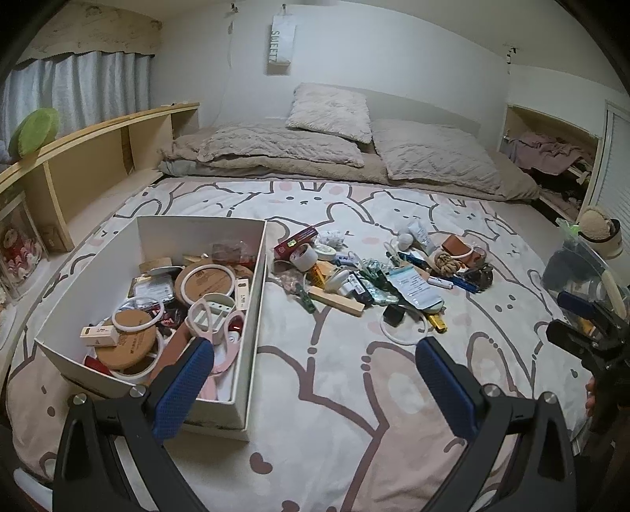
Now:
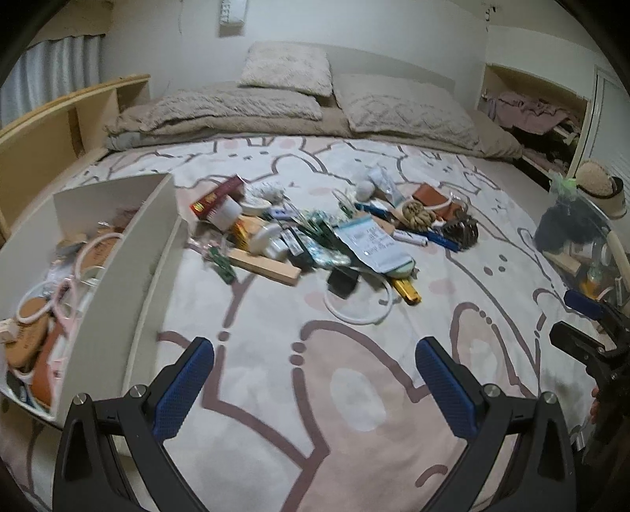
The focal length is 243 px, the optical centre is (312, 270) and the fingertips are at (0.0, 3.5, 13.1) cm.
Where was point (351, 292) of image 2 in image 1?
[400, 323]
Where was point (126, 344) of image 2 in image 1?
[252, 354]
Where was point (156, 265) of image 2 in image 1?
[260, 296]
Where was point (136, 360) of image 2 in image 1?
[255, 366]
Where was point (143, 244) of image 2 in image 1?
[258, 281]
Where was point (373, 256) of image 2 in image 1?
[415, 297]
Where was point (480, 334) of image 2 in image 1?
[488, 355]
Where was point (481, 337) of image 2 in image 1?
[489, 357]
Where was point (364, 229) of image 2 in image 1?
[408, 277]
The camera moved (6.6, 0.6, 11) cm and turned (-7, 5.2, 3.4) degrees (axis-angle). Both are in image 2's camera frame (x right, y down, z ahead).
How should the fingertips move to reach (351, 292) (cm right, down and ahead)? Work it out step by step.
In image 1: (400, 323)
Lens distortion: too large to triangulate
Estimated depth ~ 28.1 cm
Right of the camera = (x - centre x) * depth / focal length = (351 - 312) * 28.1 / 243 = 4.5 cm
Down from the camera = (y - centre y) * depth / focal length = (292 - 270) * 28.1 / 243 = 2.5 cm
Offset = (right, down, depth) - fingertips = (4.5, 2.5, 28.1) - (0.0, 3.5, 13.1) = (4.5, -1.0, 15.0) cm
Would closing now pinch that exact spot? no
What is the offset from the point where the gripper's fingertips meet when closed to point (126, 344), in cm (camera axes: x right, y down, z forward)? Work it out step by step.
In image 1: (252, 354)
Lens distortion: too large to triangulate
Estimated depth ~ 14.8 cm
Right of the camera ~ -15.2 cm
Down from the camera ~ 6.1 cm
Offset = (right, down, depth) - fingertips = (-15.2, 6.1, 14.8) - (0.0, 3.5, 13.1) = (-15.2, 2.6, 1.7) cm
Would closing now pinch that exact spot? no
